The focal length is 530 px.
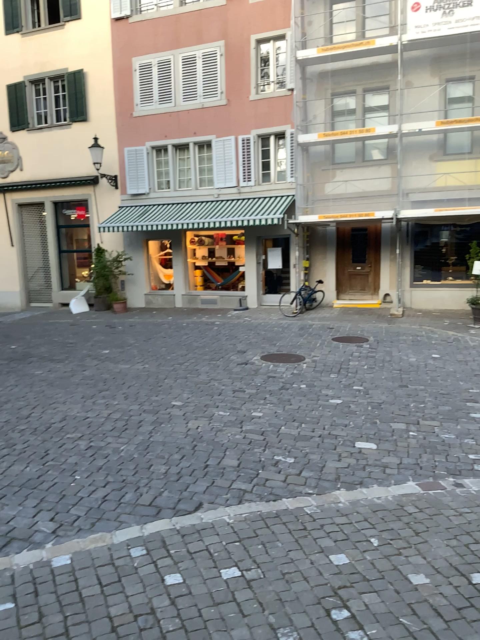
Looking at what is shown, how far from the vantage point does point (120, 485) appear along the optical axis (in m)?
4.29

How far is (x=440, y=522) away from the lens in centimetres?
367

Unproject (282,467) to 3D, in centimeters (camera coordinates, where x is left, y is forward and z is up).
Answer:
(-38, 462, -134)

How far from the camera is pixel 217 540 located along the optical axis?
3.49 metres

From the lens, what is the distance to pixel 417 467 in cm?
458

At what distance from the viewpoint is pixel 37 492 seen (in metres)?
4.16

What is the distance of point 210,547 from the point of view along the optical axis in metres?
3.40

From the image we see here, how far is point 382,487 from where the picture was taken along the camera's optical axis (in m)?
4.23

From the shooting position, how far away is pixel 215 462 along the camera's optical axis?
4719 millimetres

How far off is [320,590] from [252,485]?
1.42 metres

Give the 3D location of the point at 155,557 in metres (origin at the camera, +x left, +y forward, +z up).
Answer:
(0.52, 3.30, -1.51)

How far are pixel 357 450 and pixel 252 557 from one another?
200 cm

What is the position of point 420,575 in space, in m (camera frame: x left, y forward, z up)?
(-1.04, 3.06, -1.50)

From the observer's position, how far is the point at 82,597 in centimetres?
293
